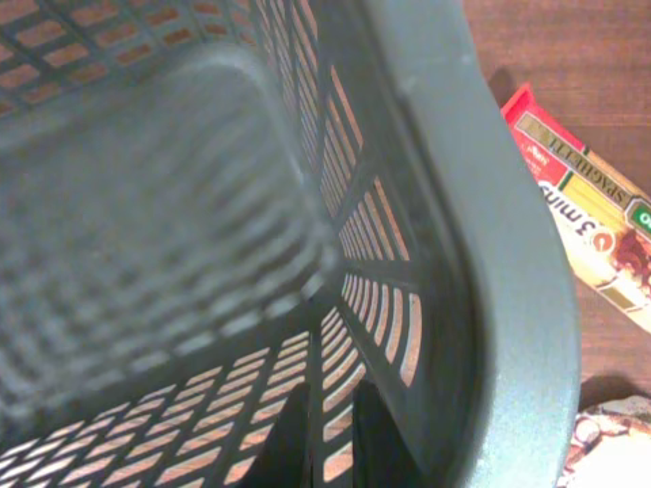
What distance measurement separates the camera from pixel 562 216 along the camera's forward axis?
0.320m

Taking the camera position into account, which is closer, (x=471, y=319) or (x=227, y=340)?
(x=471, y=319)

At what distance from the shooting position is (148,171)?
341 mm

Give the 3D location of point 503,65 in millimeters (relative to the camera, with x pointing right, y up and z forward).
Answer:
(149, 149, 360)

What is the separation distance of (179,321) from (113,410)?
0.250ft

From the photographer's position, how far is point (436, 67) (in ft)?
0.271

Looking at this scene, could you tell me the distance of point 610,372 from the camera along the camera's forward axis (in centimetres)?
34.8

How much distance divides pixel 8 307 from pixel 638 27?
1.821 ft

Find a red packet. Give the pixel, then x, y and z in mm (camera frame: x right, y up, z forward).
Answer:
[643, 258], at (236, -11, 316)

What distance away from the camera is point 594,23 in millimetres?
357

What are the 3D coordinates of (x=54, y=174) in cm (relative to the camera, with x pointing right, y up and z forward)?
(-20.9, 5.4, 34.4)

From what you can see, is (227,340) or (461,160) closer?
(461,160)

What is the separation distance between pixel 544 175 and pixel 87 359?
1.225ft

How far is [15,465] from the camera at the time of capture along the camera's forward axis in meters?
0.284

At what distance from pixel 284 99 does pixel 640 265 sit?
289 mm

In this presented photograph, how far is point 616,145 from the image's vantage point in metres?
0.353

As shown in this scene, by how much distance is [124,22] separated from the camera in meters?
0.288

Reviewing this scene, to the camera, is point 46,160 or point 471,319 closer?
point 471,319
